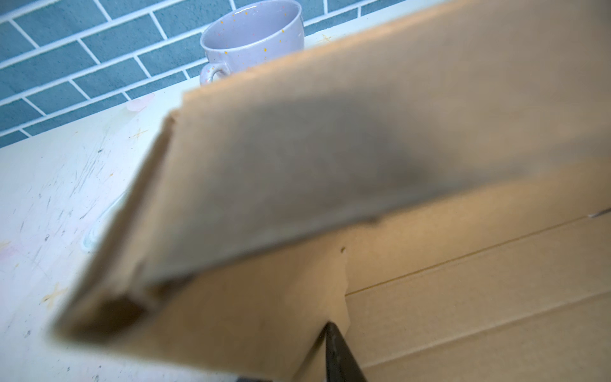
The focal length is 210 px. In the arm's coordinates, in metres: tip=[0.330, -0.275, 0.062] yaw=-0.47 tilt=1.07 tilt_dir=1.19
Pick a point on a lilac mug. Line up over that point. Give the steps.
Lilac mug: pixel (274, 19)
Going straight down, the gripper lands at: (309, 344)
Offset right in the image: about -0.025 m
Offset up in the image: about 0.338 m
Image right, in the arm's axes = (cos(yaw), sin(yaw)) = (cos(-0.47), sin(-0.47)) = (0.892, -0.453)
Image up, in the arm's axes = (-sin(yaw), cos(yaw)) = (0.453, 0.892)
Move = offset right * image right + offset up * image up = -0.025 * (0.892, -0.453) + 0.338 * (0.453, 0.892) = (0.131, 0.313) m
Target = tip + move = (0.330, -0.275) + (0.131, 0.313) = (0.461, 0.038) m
Distance to move = sqrt(0.131^2 + 0.313^2) = 0.339 m
Lined up before moving (within 0.02 m)? 0.339 >= 0.02, so no
